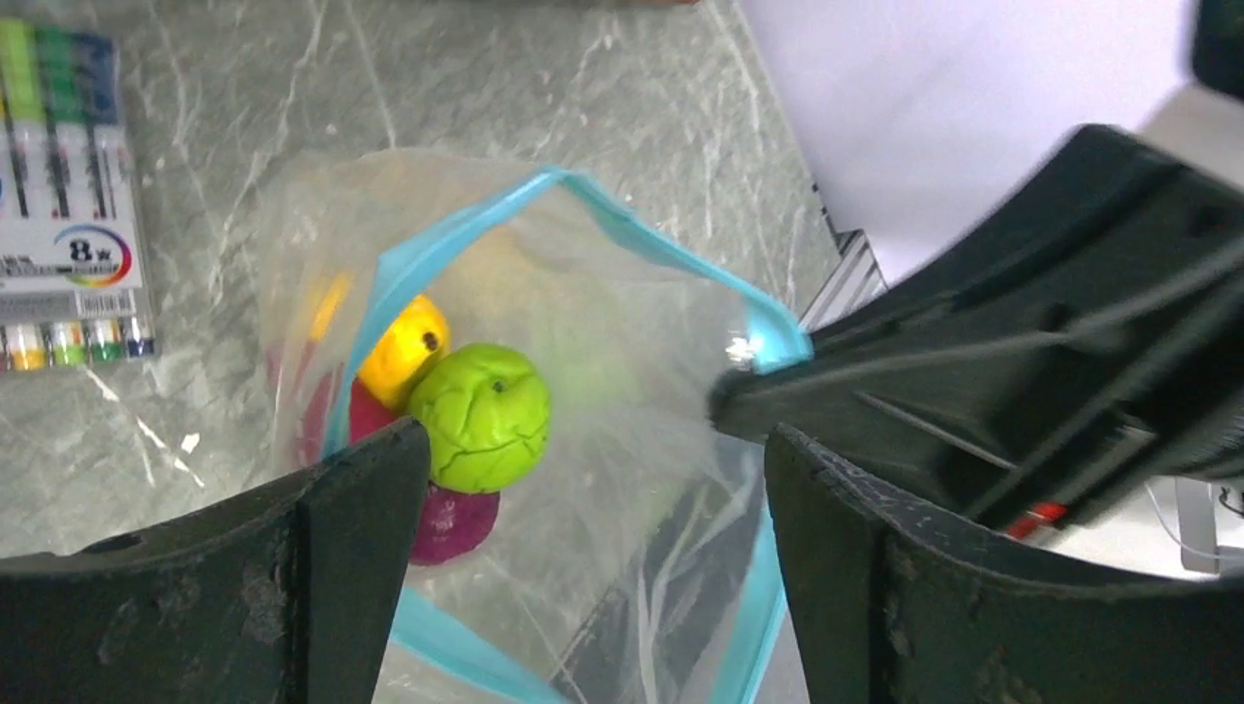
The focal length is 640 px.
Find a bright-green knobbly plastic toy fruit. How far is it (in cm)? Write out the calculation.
Position in the image: (481, 404)
Opposite edges: (460, 347), (507, 485)
Size in the image = √((507 - 460)² + (485 - 347)²) = 146 px
Actual size ≈ 6.6 cm
Distance from the camera = focal length × actual size / size in the image = 640 × 6.6 / 146 = 28.9 cm
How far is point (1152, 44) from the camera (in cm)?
50.2
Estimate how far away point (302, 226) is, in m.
0.331
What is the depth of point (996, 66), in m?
0.568
